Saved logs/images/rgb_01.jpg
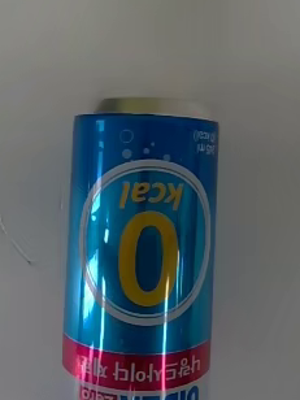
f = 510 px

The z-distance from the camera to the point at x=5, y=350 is 22.4 cm.
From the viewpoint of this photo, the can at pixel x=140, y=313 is 16.6 cm away.
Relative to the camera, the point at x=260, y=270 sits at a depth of 21.4 cm.
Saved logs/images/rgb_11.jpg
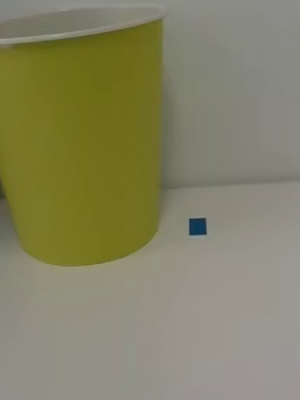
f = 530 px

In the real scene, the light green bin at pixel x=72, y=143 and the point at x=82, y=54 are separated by 8.0 cm, point to point.
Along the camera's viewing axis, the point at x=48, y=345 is 42.2 cm out.
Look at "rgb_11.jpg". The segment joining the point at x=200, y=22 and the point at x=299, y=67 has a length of 12.6 cm.
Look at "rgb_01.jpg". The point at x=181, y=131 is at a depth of 16.3 cm.
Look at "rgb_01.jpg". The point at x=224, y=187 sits 21.2 cm from the camera.
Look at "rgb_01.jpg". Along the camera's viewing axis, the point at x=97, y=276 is 16.7 cm out.
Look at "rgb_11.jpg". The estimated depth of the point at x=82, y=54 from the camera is 41.7 cm.
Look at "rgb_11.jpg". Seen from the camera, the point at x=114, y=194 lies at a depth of 49.8 cm.
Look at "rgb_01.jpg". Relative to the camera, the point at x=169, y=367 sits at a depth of 16.9 cm.
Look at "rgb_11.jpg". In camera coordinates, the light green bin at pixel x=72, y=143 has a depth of 45.7 cm.
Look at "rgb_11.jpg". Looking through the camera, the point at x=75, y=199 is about 48.8 cm away.
